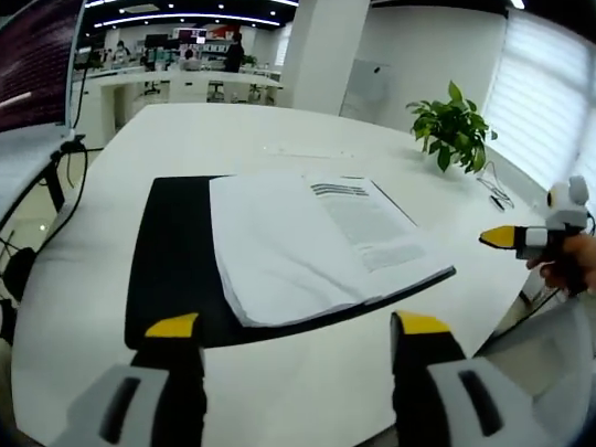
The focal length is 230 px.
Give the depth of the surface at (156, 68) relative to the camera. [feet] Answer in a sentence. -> Looking through the camera, the surface at (156, 68) is about 12.7 ft away.
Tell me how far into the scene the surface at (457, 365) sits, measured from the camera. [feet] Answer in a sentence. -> The z-distance from the camera to the surface at (457, 365) is 0.2 ft.
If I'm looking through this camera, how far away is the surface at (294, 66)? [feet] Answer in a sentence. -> The depth at the surface at (294, 66) is 8.0 ft.
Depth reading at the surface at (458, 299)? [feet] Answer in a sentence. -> The image puts the surface at (458, 299) at a depth of 1.0 ft.
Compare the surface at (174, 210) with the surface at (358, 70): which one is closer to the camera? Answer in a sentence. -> Of the surface at (174, 210) and the surface at (358, 70), nearest the camera position is the surface at (174, 210).
